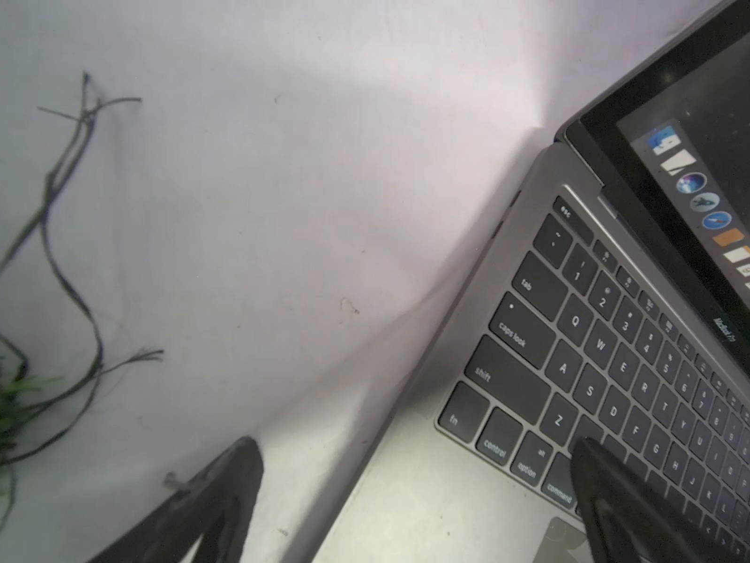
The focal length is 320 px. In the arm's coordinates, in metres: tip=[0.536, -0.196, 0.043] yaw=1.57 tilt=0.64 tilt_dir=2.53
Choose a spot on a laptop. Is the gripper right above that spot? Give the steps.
Laptop: at (660, 321)
Going straight down, the gripper lands at: (399, 430)
Offset right in the picture ≈ 0.140 m
Offset up in the picture ≈ 0.031 m
Picture right, in the arm's axes = (cos(yaw), sin(yaw)) = (cos(1.57), sin(1.57)) = (0.001, 1.000)
Picture up, in the arm's axes = (-sin(yaw), cos(yaw)) = (-1.000, 0.001)
Move = offset right · picture right + offset up · picture up = 0.140 · (0.001, 1.000) + 0.031 · (-1.000, 0.001) = (-0.031, 0.140) m
Target = tip + move = (0.536, -0.196) + (-0.031, 0.140) = (0.505, -0.056) m
Length of the move = √((-0.031)² + 0.140²) = 0.143 m
Lined up (within 0.02 m)? 0.143 ≥ 0.02, so no
